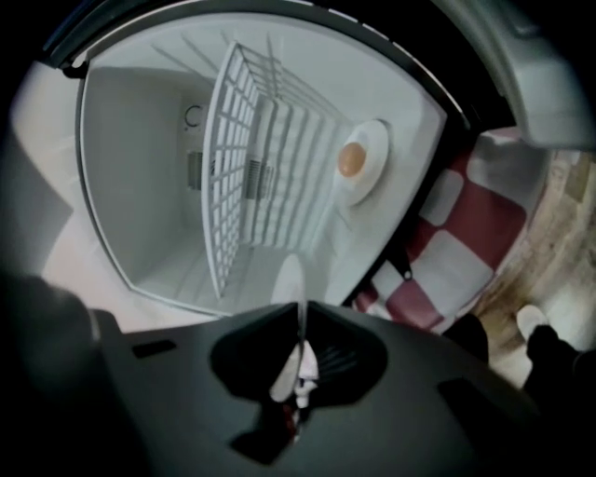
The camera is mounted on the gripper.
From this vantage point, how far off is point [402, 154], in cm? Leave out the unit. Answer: 13.5
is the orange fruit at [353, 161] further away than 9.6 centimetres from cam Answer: Yep.
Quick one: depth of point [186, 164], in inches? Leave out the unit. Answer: 9.8
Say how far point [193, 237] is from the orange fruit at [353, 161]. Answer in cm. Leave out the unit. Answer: 40.8
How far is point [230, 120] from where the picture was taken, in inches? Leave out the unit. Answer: 5.0
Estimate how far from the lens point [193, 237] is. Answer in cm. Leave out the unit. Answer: 32.3
